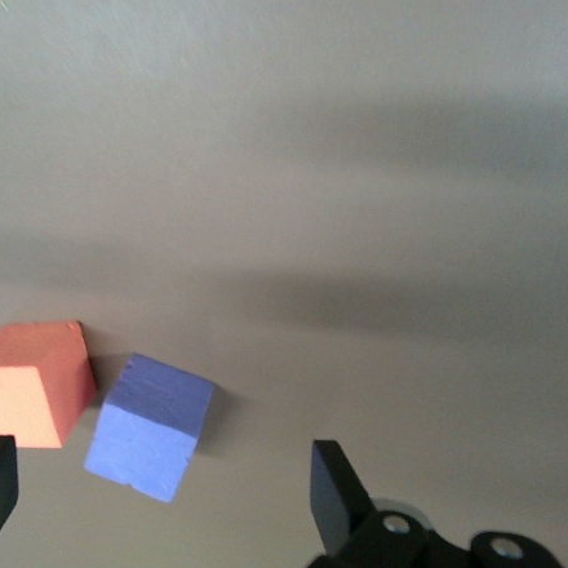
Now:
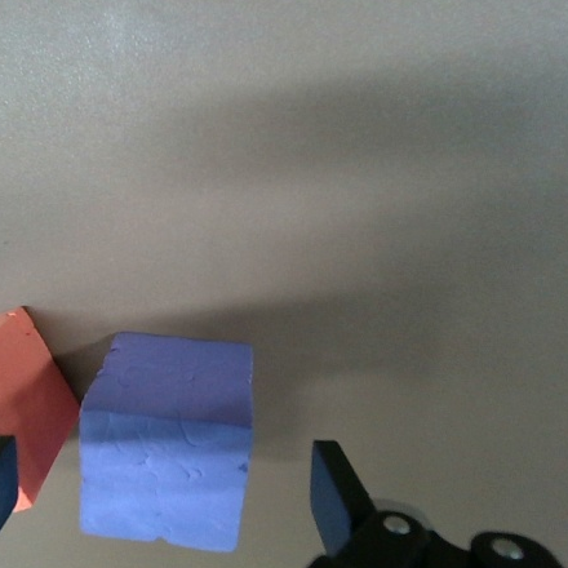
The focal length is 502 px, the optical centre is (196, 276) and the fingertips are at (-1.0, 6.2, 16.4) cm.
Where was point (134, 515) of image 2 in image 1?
[118, 468]
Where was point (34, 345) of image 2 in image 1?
[79, 347]
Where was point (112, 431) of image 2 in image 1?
[119, 419]
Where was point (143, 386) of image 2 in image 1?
[142, 396]
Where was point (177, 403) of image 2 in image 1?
[158, 411]
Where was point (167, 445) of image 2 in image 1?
[146, 434]
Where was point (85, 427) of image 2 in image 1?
[104, 412]
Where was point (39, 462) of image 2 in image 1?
[69, 421]
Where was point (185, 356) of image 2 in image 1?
[171, 381]
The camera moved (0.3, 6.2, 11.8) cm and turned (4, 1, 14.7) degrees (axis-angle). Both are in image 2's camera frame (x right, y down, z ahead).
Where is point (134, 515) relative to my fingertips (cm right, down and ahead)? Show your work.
Match in image 1: (118, 468)
Lens distortion: small
With the camera's turn undone = (118, 468) rotated by (-4, -1, -14.7) degrees = (164, 525)
Shift in x = 164 - 134 = 30 px
Pixels from centre = 164 - 196 = -32 px
Depth = (focal length * move right - pixels from centre * move ahead) / shift = (502 * 0.3 - (-32) * 11.8) / 30 = (150.6 - (-377.6)) / 30 = 528.2 / 30 = 17.6 cm
Right of the camera = (x - centre x) * depth / focal length = (134 - 196) * 17.6 / 502 = -2.2 cm
Down from the camera = (y - centre y) * depth / focal length = (515 - 276) * 17.6 / 502 = 8.4 cm
Offset = (right, down, depth) - fingertips = (-2.2, 8.4, 17.6) - (-1.0, 6.2, 16.4) = (-1.2, 2.2, 1.2) cm
Would closing now pinch that exact spot? no
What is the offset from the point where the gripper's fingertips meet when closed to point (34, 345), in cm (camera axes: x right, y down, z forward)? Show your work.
Match in image 1: (79, 347)
Lens distortion: small
With the camera's turn undone = (79, 347) rotated by (-4, -1, -14.7) degrees = (95, 412)
Shift in y = 412 - 345 = 67 px
Pixels from centre = 412 - 276 = 136 px
Depth = (focal length * move down - pixels from centre * move ahead) / shift = (502 * 6.2 - 136 * 11.8) / 67 = (3112.4 - 1604.8) / 67 = 1507.6 / 67 = 22.5 cm
Right of the camera = (x - centre x) * depth / focal length = (34 - 196) * 22.5 / 502 = -7.3 cm
Down from the camera = (y - centre y) * depth / focal length = (345 - 276) * 22.5 / 502 = 3.1 cm
Offset = (right, down, depth) - fingertips = (-7.3, 3.1, 22.5) - (-1.0, 6.2, 16.4) = (-6.3, -3.1, 6.1) cm
Would closing now pinch that exact spot? no
